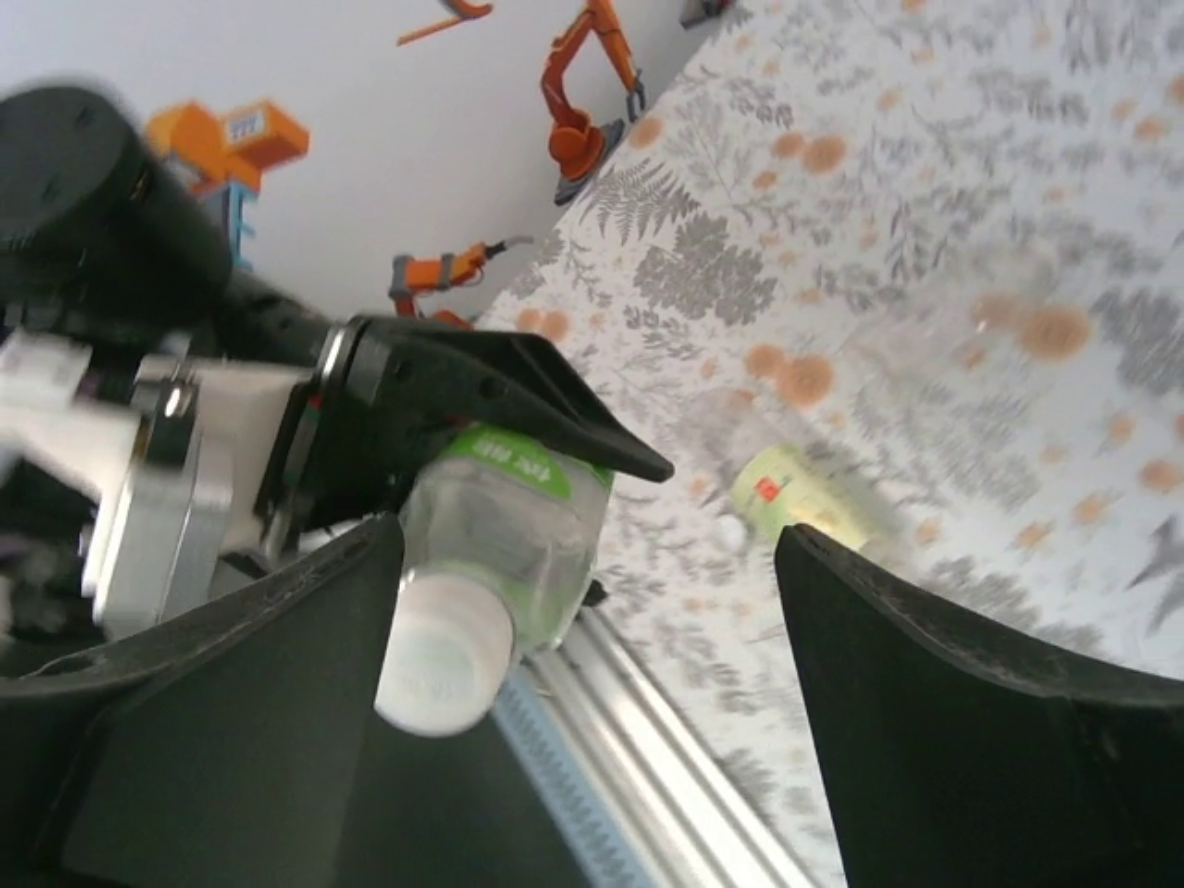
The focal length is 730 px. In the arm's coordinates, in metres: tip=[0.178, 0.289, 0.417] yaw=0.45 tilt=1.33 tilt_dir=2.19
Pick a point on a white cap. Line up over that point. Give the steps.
White cap: at (441, 666)
Spot straight below the gripper: (957, 684)
Error right in the image ≈ -0.037 m
Error up in the image ≈ -0.024 m (as if seen from straight overhead; perspective puts the point's pixel above the landing spot)
Image right, in the arm's axes = (cos(yaw), sin(yaw)) = (cos(0.45), sin(0.45)) = (0.900, 0.435)
Image up, in the arm's axes = (-sin(yaw), cos(yaw)) = (-0.435, 0.900)
Move = error right * image right + error up * image up = -0.037 * (0.900, 0.435) + (-0.024) * (-0.435, 0.900) = (-0.023, -0.038) m
Goal = tip + move = (0.178, 0.289) + (-0.023, -0.038) = (0.155, 0.251) m
Length of the move = sqrt((-0.023)^2 + (-0.038)^2) = 0.044 m
Lined up to begin with (within 0.02 m)? 0.044 >= 0.02, so no
